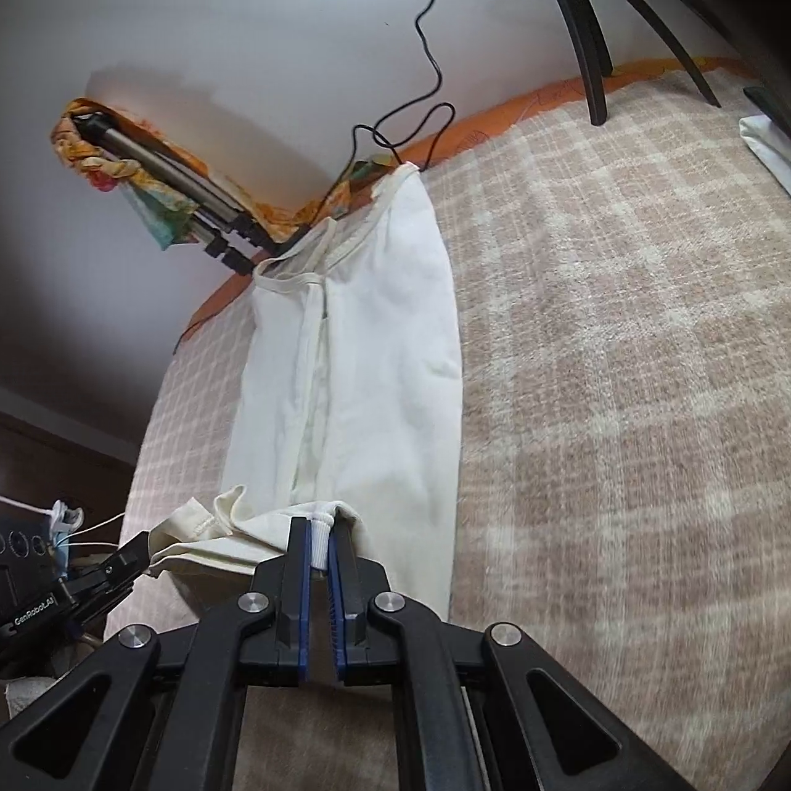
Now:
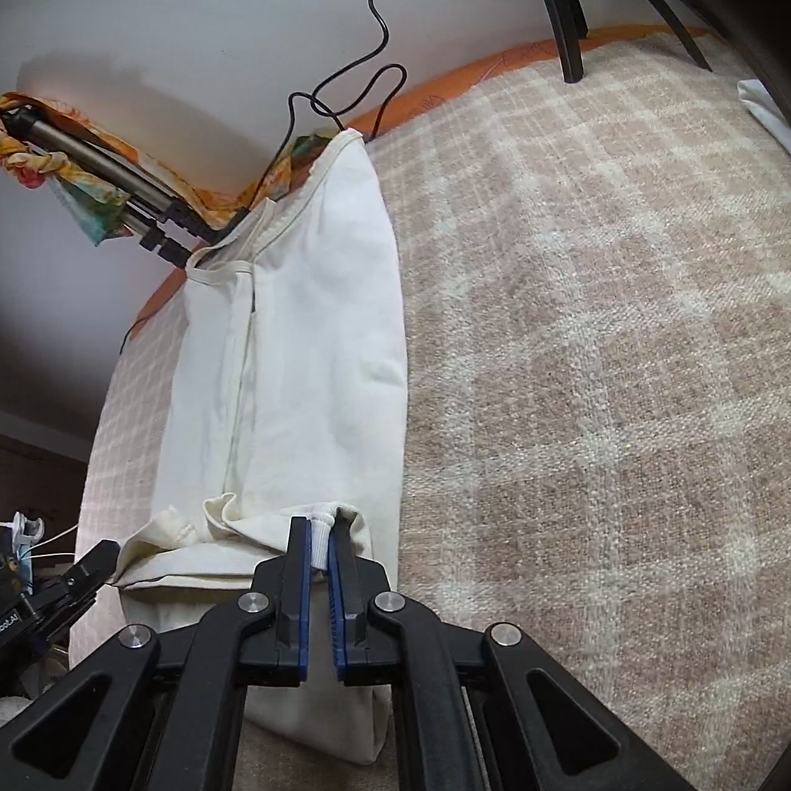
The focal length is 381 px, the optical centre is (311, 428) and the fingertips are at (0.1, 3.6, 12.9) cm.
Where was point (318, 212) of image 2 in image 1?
[384, 235]
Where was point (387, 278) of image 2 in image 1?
[444, 296]
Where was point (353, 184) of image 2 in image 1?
[413, 213]
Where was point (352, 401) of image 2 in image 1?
[419, 390]
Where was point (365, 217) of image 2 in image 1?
[423, 242]
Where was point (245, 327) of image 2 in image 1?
[316, 330]
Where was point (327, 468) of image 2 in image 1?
[398, 443]
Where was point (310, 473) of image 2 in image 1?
[382, 448]
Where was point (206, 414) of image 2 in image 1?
[280, 404]
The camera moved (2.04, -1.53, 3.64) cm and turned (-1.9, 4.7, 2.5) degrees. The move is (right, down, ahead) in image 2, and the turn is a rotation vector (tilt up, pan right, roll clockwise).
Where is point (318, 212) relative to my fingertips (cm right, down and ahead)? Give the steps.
Same point in image 1: (384, 235)
Lens distortion: too large to triangulate
Depth by eye ≈ 19.6 cm
Right of the camera ≈ 0.4 cm
Down from the camera ≈ -12.6 cm
From the fingertips = (right, down, depth) - fingertips = (0.4, -12.6, 19.6) - (0.1, 3.6, 12.9) = (0.3, -16.2, 6.7) cm
Between the fingers? no
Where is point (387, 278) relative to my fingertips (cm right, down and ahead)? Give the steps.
Same point in image 1: (444, 296)
Lens distortion: too large to triangulate
Depth by eye ≈ 15.8 cm
Right of the camera ≈ 3.4 cm
Down from the camera ≈ -6.6 cm
From the fingertips = (right, down, depth) - fingertips = (3.4, -6.6, 15.8) - (0.1, 3.6, 12.9) = (3.3, -10.2, 2.9) cm
Between the fingers? no
